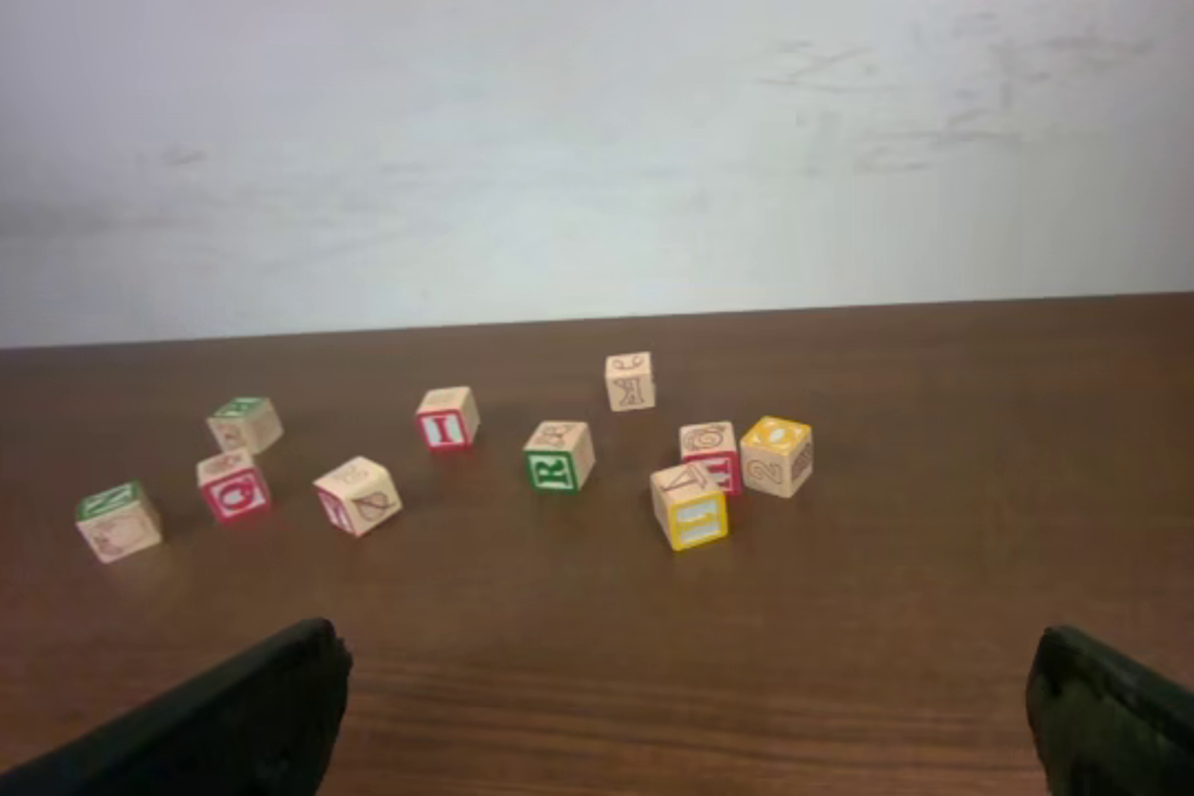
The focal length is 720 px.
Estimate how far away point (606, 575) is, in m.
0.36
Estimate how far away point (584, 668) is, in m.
0.31
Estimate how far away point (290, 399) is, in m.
0.57
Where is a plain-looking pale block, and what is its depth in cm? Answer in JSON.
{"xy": [118, 518], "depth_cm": 40.4}
